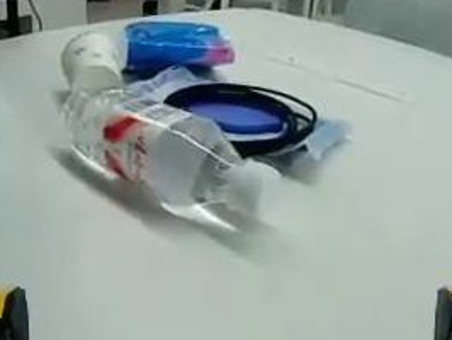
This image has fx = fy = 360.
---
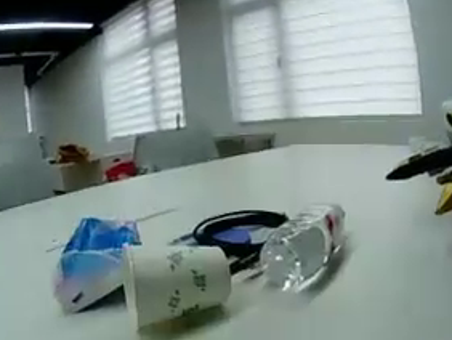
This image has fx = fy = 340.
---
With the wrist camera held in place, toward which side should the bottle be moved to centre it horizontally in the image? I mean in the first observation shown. right
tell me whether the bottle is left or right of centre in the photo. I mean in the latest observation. right
